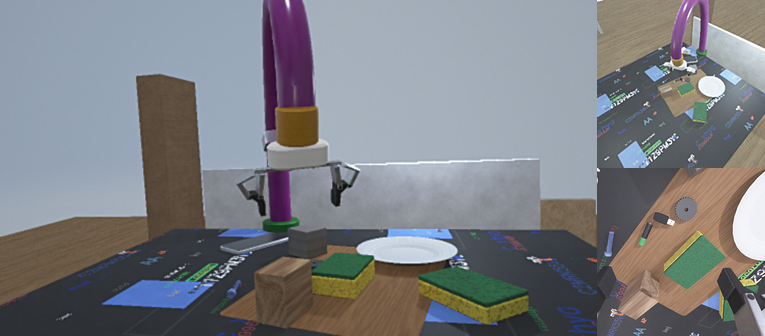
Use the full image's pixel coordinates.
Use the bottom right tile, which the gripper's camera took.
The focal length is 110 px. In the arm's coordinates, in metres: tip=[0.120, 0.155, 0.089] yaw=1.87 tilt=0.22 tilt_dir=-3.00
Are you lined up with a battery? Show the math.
Battery: pixel (645, 234)
Going straight down, the gripper lands at: (665, 238)
Gap right in the picture ~ -0.035 m
Gap up in the picture ~ 0.011 m
Picture right, in the arm's axes = (cos(yaw), sin(yaw)) = (cos(1.87), sin(1.87)) = (-0.295, 0.956)
Picture up, in the arm's axes = (-sin(yaw), cos(yaw)) = (-0.956, -0.295)
Move = gap right * picture right + gap up * picture up = -0.035 * (-0.295, 0.956) + 0.011 * (-0.956, -0.295) = (0.000, -0.037) m
Goal = tip + move = (0.120, 0.155) + (0.000, -0.037) = (0.120, 0.118) m
Length of the move = sqrt(0.000**2 + (-0.037)**2) = 0.037 m
Lined up (within 0.02 m)? 0.037 >= 0.02, so no
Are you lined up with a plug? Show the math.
Plug: pixel (663, 219)
Going straight down, the gripper lands at: (665, 238)
Gap right in the picture ~ -0.005 m
Gap up in the picture ~ 0.038 m
Picture right, in the arm's axes = (cos(yaw), sin(yaw)) = (cos(1.87), sin(1.87)) = (-0.295, 0.956)
Picture up, in the arm's axes = (-sin(yaw), cos(yaw)) = (-0.956, -0.295)
Move = gap right * picture right + gap up * picture up = -0.005 * (-0.295, 0.956) + 0.038 * (-0.956, -0.295) = (-0.035, -0.016) m
Goal = tip + move = (0.120, 0.155) + (-0.035, -0.016) = (0.085, 0.139) m
Length of the move = sqrt((-0.035)**2 + (-0.016)**2) = 0.038 m
Lined up (within 0.02 m)? 0.038 >= 0.02, so no
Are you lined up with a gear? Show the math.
Gear: pixel (690, 208)
Going straight down, the gripper lands at: (665, 238)
Gap right in the picture ~ 0.040 m
Gap up in the picture ~ 0.055 m
Picture right, in the arm's axes = (cos(yaw), sin(yaw)) = (cos(1.87), sin(1.87)) = (-0.295, 0.956)
Picture up, in the arm's axes = (-sin(yaw), cos(yaw)) = (-0.956, -0.295)
Move = gap right * picture right + gap up * picture up = 0.040 * (-0.295, 0.956) + 0.055 * (-0.956, -0.295) = (-0.064, 0.022) m
Goal = tip + move = (0.120, 0.155) + (-0.064, 0.022) = (0.056, 0.177) m
Length of the move = sqrt((-0.064)**2 + 0.022**2) = 0.068 m
Lined up (within 0.02 m)? 0.068 >= 0.02, so no
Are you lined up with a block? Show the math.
Block: pixel (640, 295)
Going straight down, the gripper lands at: (665, 238)
Gap right in the picture ~ -0.043 m
Gap up in the picture ~ -0.083 m
Picture right, in the arm's axes = (cos(yaw), sin(yaw)) = (cos(1.87), sin(1.87)) = (-0.295, 0.956)
Picture up, in the arm's axes = (-sin(yaw), cos(yaw)) = (-0.956, -0.295)
Move = gap right * picture right + gap up * picture up = -0.043 * (-0.295, 0.956) + (-0.083) * (-0.956, -0.295) = (0.092, -0.017) m
Goal = tip + move = (0.120, 0.155) + (0.092, -0.017) = (0.212, 0.138) m
Length of the move = sqrt(0.092**2 + (-0.017)**2) = 0.094 m
Lined up (within 0.02 m)? 0.094 >= 0.02, so no
